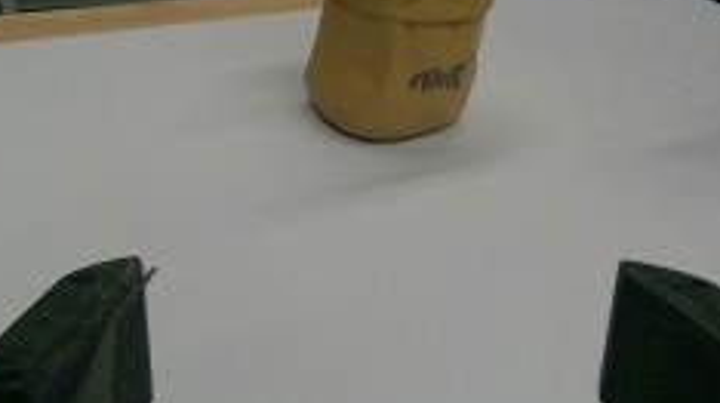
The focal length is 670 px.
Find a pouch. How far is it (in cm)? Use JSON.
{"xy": [401, 47], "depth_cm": 29.8}
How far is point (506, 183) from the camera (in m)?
0.312
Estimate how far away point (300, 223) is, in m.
0.272
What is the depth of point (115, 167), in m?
0.290
